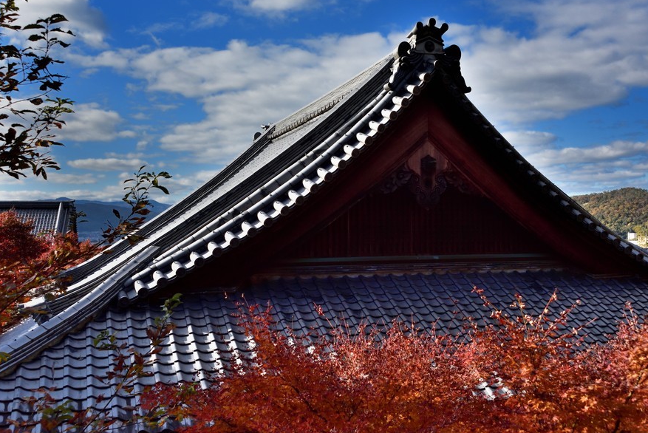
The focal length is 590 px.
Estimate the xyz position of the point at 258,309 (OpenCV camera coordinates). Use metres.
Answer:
(-0.72, 1.01, 6.51)

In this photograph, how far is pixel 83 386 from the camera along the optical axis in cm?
514

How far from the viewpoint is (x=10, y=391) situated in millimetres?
4899

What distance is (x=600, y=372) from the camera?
16.1 feet

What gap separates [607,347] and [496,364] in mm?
1749

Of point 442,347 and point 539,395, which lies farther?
point 442,347

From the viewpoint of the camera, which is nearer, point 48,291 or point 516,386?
point 48,291

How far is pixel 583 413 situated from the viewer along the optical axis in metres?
4.61

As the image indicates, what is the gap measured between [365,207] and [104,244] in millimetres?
4121

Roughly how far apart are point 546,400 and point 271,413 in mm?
2165

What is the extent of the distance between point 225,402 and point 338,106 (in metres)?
5.71

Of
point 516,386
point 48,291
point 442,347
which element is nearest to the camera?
point 48,291

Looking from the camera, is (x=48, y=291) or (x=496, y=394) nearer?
(x=48, y=291)

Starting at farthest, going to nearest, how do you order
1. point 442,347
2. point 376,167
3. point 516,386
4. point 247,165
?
point 247,165 > point 376,167 > point 442,347 > point 516,386

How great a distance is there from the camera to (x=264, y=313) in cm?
571

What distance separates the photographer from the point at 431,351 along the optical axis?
16.0 ft

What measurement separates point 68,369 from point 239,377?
1.76 metres

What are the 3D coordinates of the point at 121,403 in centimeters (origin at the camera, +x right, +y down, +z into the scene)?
(-169, 155, 498)

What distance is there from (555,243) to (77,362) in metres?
6.53

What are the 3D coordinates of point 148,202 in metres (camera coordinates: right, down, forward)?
(-1.18, -0.09, 3.94)

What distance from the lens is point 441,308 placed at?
716 centimetres

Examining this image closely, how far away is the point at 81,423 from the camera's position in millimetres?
3758

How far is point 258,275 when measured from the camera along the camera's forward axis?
7.06 meters
